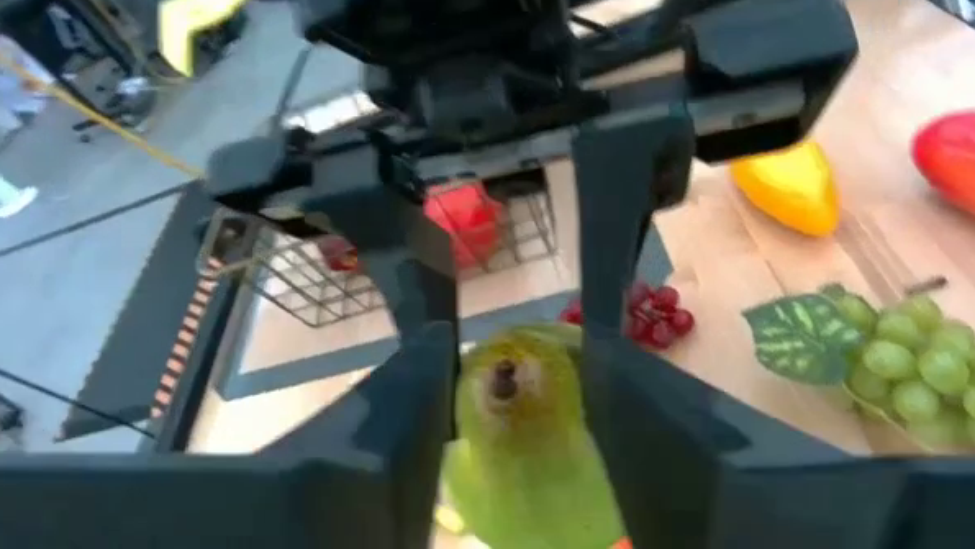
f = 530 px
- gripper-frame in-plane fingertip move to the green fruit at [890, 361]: right by 192 mm, down by 76 mm
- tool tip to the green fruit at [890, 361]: 240 mm
